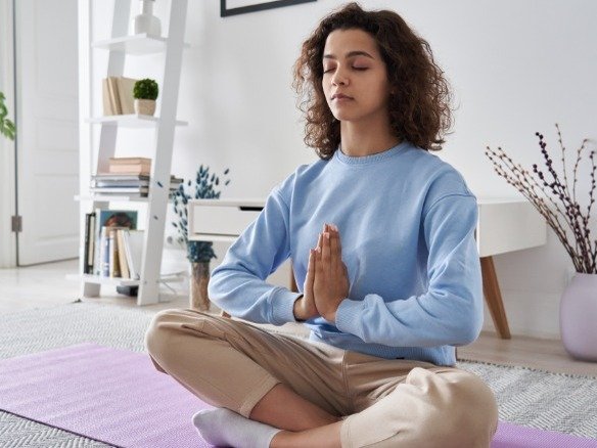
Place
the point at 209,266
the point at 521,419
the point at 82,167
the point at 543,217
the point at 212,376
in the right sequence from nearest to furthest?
the point at 212,376 < the point at 521,419 < the point at 543,217 < the point at 209,266 < the point at 82,167

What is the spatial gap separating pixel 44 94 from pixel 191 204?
7.72 ft

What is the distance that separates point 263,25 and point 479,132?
1.07 meters

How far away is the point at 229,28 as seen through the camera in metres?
3.40

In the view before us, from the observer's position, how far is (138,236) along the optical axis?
11.0 feet

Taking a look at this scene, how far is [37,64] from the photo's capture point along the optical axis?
471 cm

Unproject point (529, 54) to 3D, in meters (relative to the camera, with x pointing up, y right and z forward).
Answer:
(0.58, 0.79, 2.68)

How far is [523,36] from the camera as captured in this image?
269 centimetres

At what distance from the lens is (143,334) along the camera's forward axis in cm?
258

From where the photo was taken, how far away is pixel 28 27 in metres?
4.62

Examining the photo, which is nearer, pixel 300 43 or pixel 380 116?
pixel 380 116

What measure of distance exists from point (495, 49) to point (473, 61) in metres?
0.08

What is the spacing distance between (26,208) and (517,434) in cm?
380

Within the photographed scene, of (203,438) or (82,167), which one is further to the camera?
(82,167)

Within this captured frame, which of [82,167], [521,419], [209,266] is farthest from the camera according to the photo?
[82,167]

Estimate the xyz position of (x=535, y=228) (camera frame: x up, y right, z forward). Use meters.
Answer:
(-0.02, 0.79, 2.60)

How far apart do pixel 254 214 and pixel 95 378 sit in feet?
3.00

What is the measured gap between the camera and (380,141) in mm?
1402

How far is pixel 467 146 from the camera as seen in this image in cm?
281

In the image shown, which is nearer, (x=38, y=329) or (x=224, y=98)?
(x=38, y=329)

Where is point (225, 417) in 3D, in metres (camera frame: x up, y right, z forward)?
(-0.34, -0.13, 1.35)

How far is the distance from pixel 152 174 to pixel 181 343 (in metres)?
2.00

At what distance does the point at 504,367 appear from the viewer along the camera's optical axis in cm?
223
